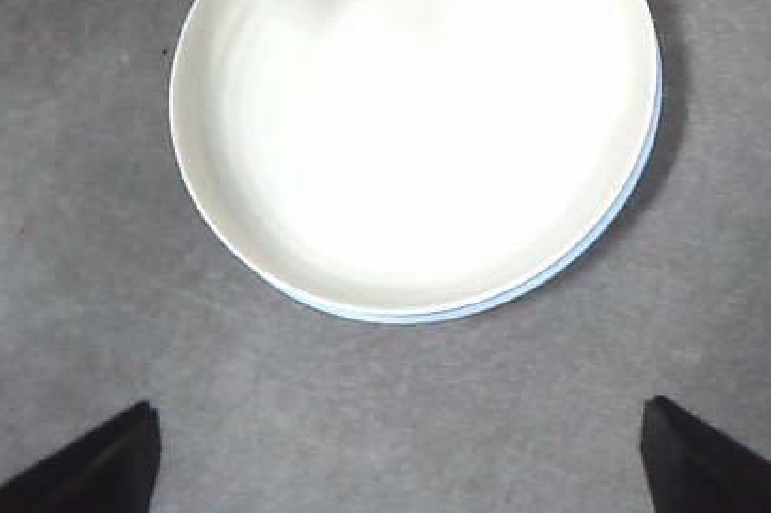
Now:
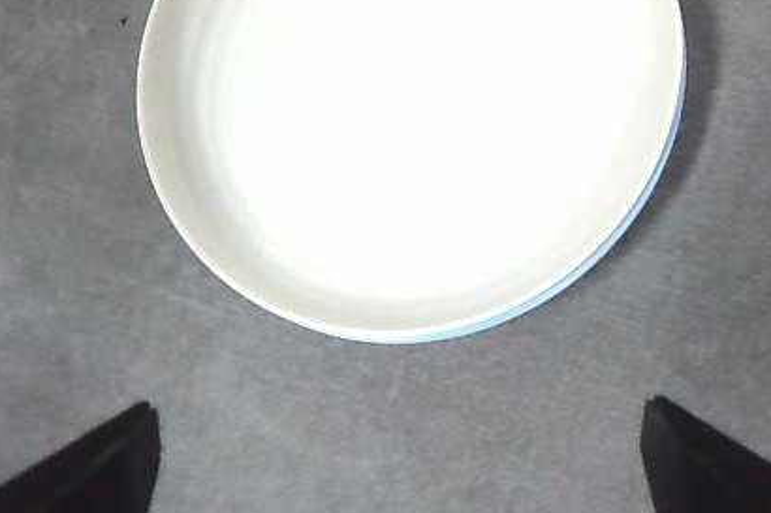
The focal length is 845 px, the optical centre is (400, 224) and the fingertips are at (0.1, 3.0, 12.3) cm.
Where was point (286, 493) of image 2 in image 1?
[298, 482]
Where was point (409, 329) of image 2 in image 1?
[423, 307]
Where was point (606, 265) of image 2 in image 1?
[599, 278]
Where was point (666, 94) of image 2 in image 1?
[640, 118]
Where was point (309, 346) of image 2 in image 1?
[324, 347]
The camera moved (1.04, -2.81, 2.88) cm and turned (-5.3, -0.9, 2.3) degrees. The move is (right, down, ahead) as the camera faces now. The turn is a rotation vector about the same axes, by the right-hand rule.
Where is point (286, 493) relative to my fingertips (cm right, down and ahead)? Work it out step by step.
In image 1: (298, 482)
Lens distortion: small
Corrected for the turn = (298, 482) rotated by (5.3, 0.9, -2.3) degrees = (322, 402)
Disparity in y = 402 - 493 = -91 px
Pixels from centre = 402 - 224 = 178 px
Depth = (focal length × move down - pixels from centre × move ahead) / disparity = (845 × (-2.81) - 178 × 2.88) / (-91) = (-2374.45 - 512.64) / (-91) = -2887.09 / (-91) = 31.7 cm
Right of the camera = (x - centre x) × depth / focal length = (286 - 400) × 31.7 / 845 = -4.3 cm
Down from the camera = (y - centre y) × depth / focal length = (493 - 224) × 31.7 / 845 = 10.1 cm
From the fingertips = (right, down, depth) - fingertips = (-4.3, 10.1, 31.7) - (0.1, 3.0, 12.3) = (-4.4, 7.1, 19.4) cm
Would closing now pinch that exact spot? no
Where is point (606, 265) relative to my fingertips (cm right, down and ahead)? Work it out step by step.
In image 1: (599, 278)
Lens distortion: small
Corrected for the turn = (599, 278) rotated by (5.3, 0.9, -2.3) degrees = (613, 192)
Disparity in y = 192 - 265 = -73 px
Pixels from centre = 192 - 224 = -32 px
Depth = (focal length × move down - pixels from centre × move ahead) / disparity = (845 × (-2.81) - (-32) × 2.88) / (-73) = (-2374.45 - (-92.16)) / (-73) = -2282.29 / (-73) = 31.3 cm
Right of the camera = (x - centre x) × depth / focal length = (606 - 400) × 31.3 / 845 = 7.6 cm
Down from the camera = (y - centre y) × depth / focal length = (265 - 224) × 31.3 / 845 = 1.5 cm
From the fingertips = (right, down, depth) - fingertips = (7.6, 1.5, 31.3) - (0.1, 3.0, 12.3) = (7.5, -1.5, 19.0) cm
Would closing now pinch that exact spot? no
